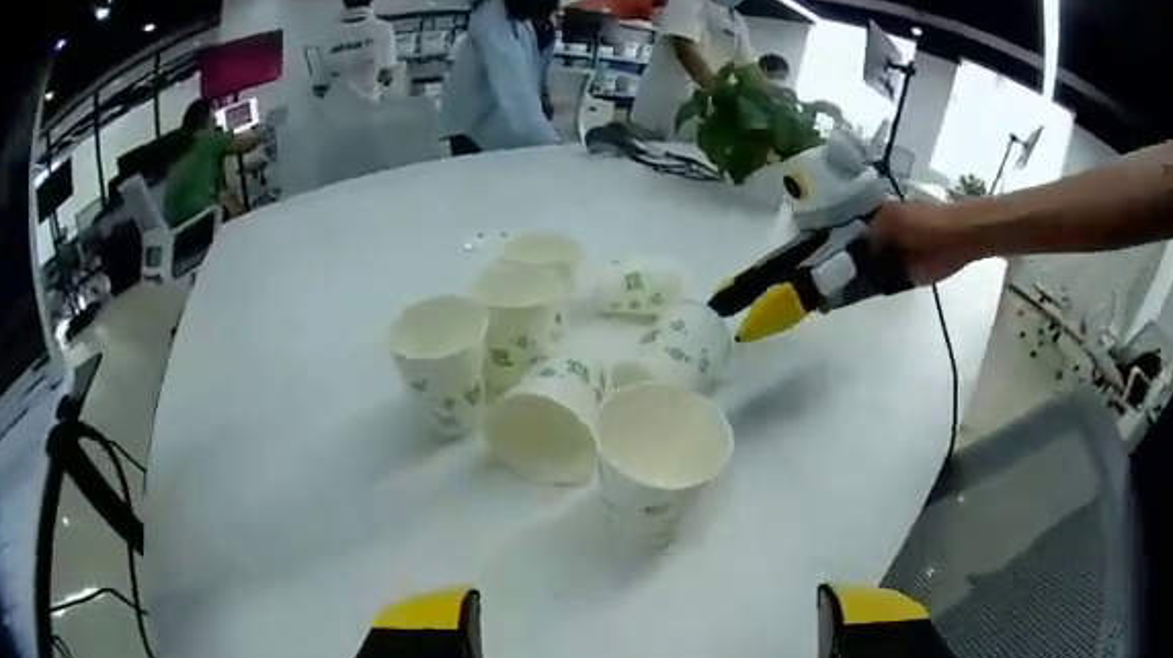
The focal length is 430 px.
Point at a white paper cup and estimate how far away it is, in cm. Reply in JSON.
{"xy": [665, 437], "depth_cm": 22.5}
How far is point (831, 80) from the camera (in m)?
3.864
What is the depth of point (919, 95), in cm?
347.1
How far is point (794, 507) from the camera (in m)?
0.300
